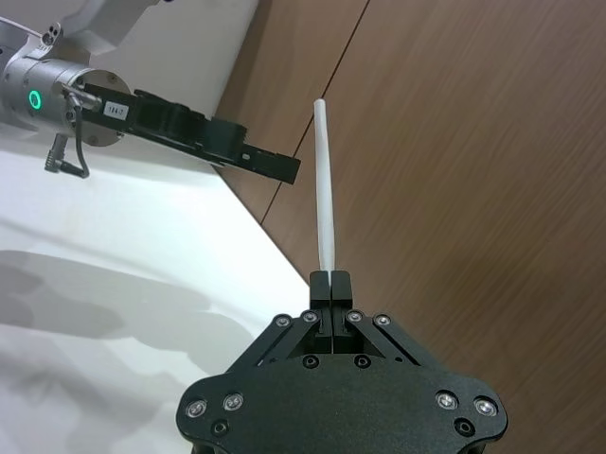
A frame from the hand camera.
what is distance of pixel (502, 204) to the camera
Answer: 49.9 centimetres.
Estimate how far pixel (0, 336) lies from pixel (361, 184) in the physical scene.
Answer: 56.7 centimetres.
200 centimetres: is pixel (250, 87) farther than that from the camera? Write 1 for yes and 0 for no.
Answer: 0
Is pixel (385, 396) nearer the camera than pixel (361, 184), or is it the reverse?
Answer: Pixel (385, 396).
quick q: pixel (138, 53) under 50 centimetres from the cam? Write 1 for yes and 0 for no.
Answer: 0
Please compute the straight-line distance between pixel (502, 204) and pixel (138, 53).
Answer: 112.1 centimetres.
